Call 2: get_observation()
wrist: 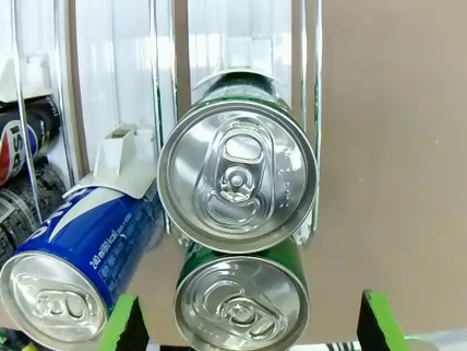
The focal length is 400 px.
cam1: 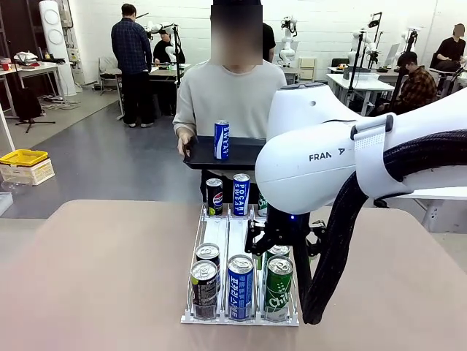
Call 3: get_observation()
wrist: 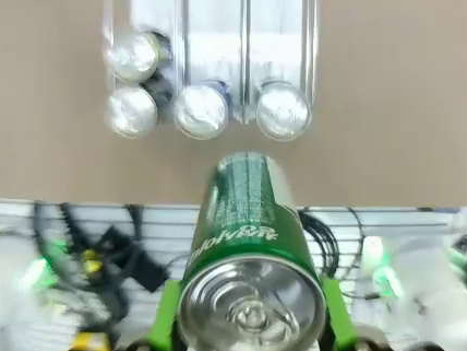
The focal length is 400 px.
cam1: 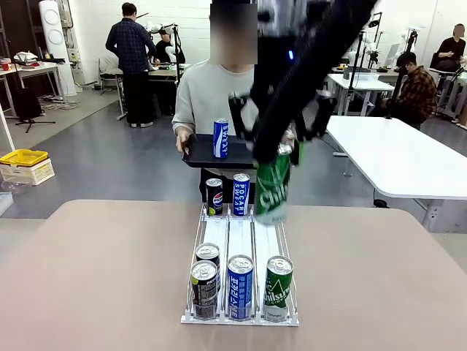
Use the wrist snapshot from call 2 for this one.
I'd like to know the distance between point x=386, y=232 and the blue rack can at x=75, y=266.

0.228m

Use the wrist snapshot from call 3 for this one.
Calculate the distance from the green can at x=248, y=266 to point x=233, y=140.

0.413m

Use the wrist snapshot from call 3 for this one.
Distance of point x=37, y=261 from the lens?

0.714m

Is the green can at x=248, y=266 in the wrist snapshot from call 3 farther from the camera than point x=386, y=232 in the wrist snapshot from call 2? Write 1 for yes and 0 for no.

0

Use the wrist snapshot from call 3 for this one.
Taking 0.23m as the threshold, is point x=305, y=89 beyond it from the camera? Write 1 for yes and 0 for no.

1

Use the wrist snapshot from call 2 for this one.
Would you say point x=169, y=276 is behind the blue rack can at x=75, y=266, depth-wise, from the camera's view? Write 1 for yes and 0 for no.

1

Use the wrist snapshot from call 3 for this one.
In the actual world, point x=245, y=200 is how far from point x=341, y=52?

0.387m

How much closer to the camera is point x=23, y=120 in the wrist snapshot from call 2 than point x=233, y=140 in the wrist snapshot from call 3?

0.327m

